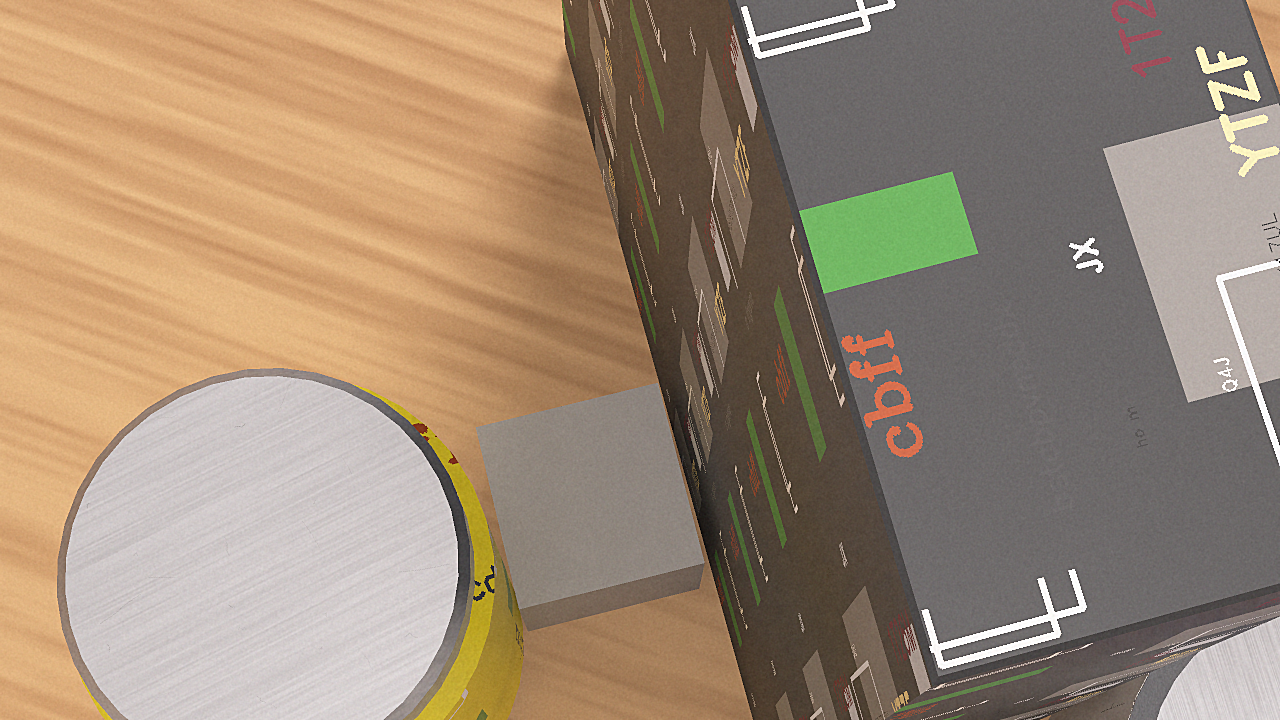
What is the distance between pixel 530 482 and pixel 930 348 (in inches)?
9.76

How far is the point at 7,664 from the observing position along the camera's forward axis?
52.1cm

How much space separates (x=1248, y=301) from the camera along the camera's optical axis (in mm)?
251

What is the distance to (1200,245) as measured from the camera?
25.3 cm

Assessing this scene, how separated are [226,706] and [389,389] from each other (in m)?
0.163

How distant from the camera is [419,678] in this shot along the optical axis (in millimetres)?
385

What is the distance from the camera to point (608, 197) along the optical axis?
0.544 meters

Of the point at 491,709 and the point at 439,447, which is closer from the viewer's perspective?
the point at 439,447

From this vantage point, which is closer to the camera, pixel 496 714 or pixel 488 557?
pixel 488 557

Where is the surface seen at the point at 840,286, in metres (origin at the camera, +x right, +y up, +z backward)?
(0.023, 0.008, -0.251)

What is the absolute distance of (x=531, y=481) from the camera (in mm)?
489

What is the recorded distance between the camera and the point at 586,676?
52.1cm

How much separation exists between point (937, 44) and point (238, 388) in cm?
18.0

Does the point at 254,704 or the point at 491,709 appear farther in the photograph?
the point at 491,709

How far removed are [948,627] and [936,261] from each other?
0.042 metres

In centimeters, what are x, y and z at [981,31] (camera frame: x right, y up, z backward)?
(4.0, 3.9, -25.9)

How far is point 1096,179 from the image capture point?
254mm
